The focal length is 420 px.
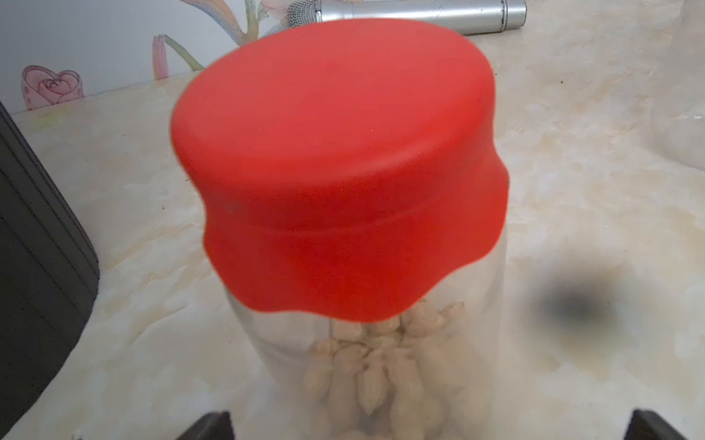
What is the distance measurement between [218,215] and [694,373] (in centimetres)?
18.3

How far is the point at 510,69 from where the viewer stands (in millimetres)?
338

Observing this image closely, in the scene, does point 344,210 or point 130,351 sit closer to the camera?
point 344,210

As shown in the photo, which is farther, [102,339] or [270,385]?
[102,339]

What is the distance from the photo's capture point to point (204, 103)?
0.084 metres

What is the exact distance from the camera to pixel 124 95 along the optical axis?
0.418 meters

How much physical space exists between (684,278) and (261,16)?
409mm

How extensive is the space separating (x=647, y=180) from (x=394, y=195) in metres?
0.231

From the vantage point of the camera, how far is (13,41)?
1.311 ft

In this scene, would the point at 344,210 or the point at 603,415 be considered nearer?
the point at 344,210

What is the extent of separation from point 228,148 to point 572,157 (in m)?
0.241

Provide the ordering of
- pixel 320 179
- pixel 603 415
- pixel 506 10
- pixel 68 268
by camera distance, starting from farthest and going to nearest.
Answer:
pixel 506 10 → pixel 68 268 → pixel 603 415 → pixel 320 179

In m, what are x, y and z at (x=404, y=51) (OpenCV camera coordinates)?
(0.012, -0.035, 0.090)

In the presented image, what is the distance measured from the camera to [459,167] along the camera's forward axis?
71 millimetres

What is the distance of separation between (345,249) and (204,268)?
0.629 feet

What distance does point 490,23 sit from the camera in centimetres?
38.4

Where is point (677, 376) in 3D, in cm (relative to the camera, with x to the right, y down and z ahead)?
(13.0, 5.9, 14.9)

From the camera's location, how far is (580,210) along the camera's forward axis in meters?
0.216

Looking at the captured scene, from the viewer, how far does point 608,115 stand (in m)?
0.270

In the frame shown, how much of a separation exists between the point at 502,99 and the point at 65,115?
0.367 m

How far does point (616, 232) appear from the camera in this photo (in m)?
0.202

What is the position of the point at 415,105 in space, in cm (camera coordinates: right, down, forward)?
(1.2, -1.9, 7.3)

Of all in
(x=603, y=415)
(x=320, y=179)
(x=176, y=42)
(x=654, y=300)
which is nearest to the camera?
(x=320, y=179)
